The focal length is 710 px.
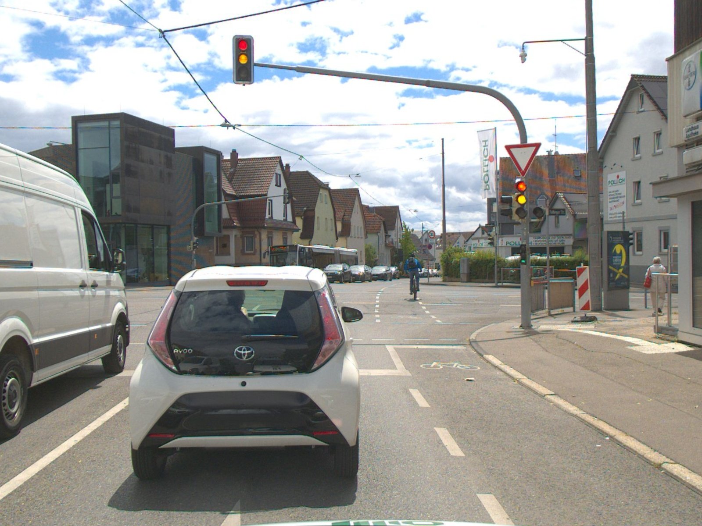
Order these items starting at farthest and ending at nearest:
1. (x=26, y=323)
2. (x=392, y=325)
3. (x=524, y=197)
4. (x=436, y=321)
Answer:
(x=524, y=197) > (x=436, y=321) > (x=392, y=325) > (x=26, y=323)

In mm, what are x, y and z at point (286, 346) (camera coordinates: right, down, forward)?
(-440, 547, 4833)

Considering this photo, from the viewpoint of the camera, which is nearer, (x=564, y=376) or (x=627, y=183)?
(x=564, y=376)

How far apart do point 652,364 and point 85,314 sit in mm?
7498

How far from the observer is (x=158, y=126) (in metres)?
45.1

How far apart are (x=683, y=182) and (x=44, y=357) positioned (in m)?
9.37

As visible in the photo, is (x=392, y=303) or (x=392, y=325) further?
(x=392, y=303)

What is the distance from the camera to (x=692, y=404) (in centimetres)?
736

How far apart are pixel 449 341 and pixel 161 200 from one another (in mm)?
34600

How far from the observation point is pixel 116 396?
8.24 meters

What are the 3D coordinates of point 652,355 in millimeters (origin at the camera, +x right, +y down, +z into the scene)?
(4530, 1320, 10642)

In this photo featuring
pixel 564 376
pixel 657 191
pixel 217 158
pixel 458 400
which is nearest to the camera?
pixel 458 400

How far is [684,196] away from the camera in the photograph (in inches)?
458

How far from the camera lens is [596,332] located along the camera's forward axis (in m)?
13.9

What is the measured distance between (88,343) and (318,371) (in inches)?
179

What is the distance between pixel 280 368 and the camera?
15.4ft

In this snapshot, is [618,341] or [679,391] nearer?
[679,391]

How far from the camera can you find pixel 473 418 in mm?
7140

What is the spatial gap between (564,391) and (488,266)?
38.7m

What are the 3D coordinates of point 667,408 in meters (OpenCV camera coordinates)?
(3.24, 1.42, 7.27)

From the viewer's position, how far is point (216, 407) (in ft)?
16.1

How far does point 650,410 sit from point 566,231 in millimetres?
50535

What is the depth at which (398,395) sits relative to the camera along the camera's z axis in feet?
27.2
